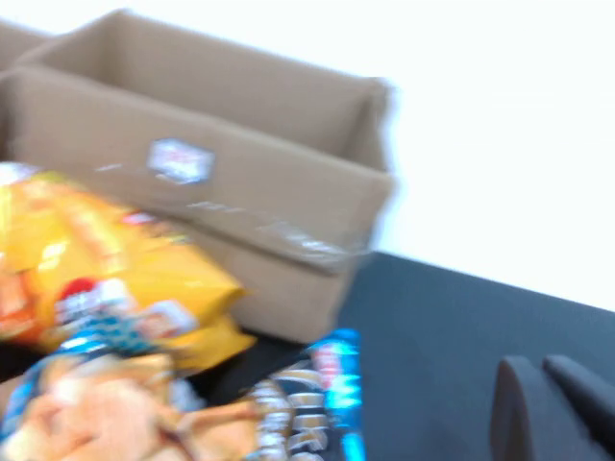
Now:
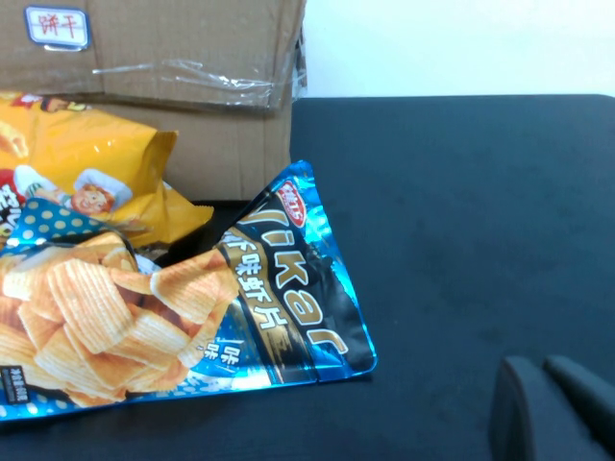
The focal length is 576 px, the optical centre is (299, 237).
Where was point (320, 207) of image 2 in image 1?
[354, 377]
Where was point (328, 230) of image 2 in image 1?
[356, 402]
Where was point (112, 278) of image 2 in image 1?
[153, 406]
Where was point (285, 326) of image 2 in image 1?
out of view
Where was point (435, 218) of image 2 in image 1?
[458, 409]
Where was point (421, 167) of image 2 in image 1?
[456, 349]
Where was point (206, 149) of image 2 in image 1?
[265, 285]
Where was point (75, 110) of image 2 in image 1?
[171, 241]
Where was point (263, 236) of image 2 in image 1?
[294, 396]
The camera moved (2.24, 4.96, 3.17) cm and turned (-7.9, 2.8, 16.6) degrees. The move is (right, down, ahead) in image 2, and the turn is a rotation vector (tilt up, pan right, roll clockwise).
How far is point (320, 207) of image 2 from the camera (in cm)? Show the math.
In image 1: (354, 377)
Lens distortion: small
Without the rotation = (354, 377) rotated by (7.9, -2.8, -16.6) degrees = (351, 279)
Shift in y = 279 − 207 = 72 px
Pixels from centre = 279 − 237 = 42 px
Depth = (focal length × move down − pixels from centre × move ahead) / shift = (576 × 4.96 − 42 × 3.17) / 72 = (2856.96 − 133.14) / 72 = 2723.82 / 72 = 37.8 cm
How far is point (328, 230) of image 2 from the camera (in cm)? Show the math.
In image 1: (356, 402)
Lens distortion: small
Without the rotation = (356, 402) rotated by (7.9, -2.8, -16.6) degrees = (359, 301)
Shift in y = 301 − 230 = 71 px
Pixels from centre = 301 − 237 = 64 px
Depth = (focal length × move down − pixels from centre × move ahead) / shift = (576 × 4.96 − 64 × 3.17) / 71 = (2856.96 − 202.88) / 71 = 2654.08 / 71 = 37.4 cm
